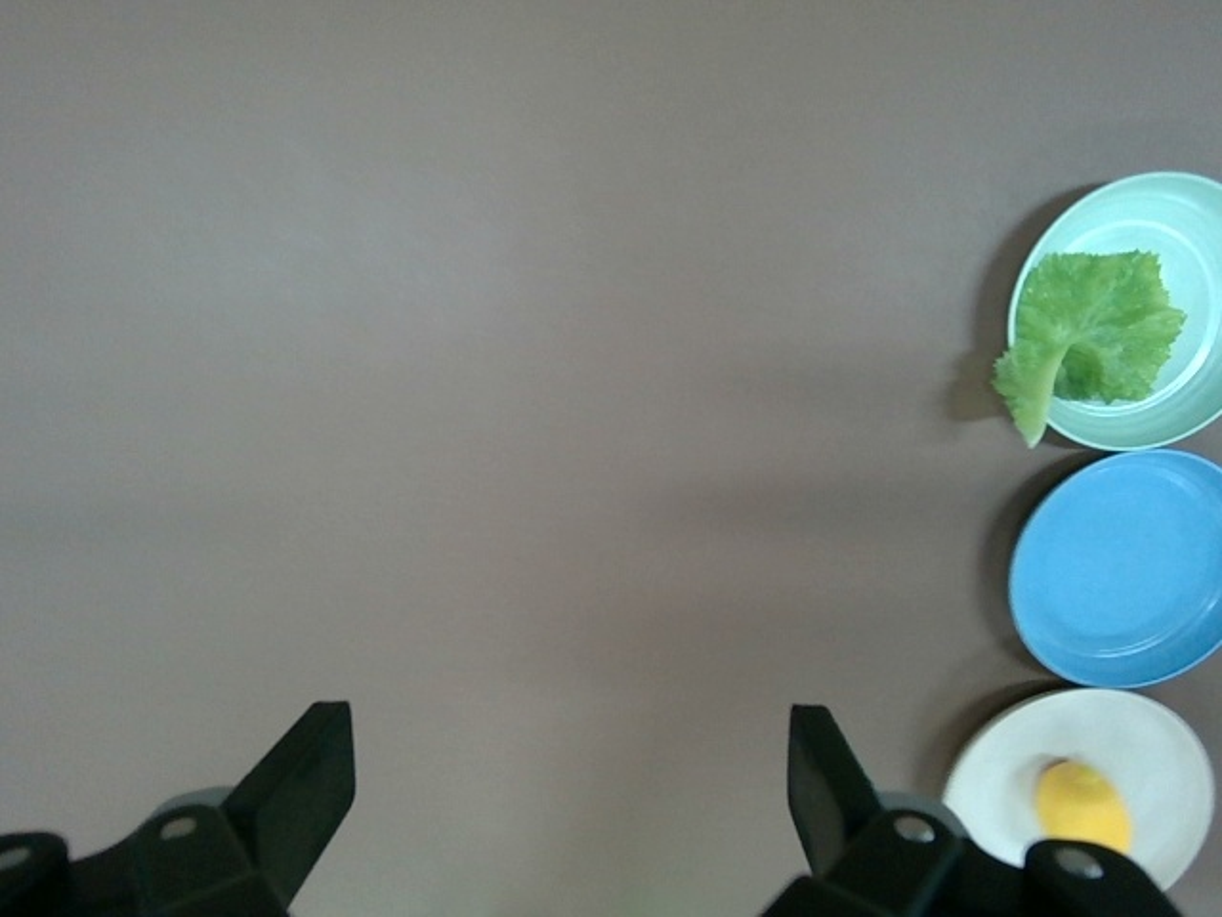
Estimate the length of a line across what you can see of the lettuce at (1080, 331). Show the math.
True size ≈ 11.8 cm
Edges: (1048, 255), (1110, 401)
Size in pixels = √((1110 − 1048)² + (401 − 255)²) = 159 px
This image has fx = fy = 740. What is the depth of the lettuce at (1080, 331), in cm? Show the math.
Distance = focal length × true size ÷ size in pixels = 740 × 11.8 ÷ 159 = 54.9 cm
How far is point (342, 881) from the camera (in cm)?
65.4
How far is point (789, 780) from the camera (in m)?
0.148
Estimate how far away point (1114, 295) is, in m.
0.543
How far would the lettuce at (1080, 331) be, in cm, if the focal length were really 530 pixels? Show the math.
Distance = focal length × true size ÷ size in pixels = 530 × 11.8 ÷ 159 = 39.3 cm
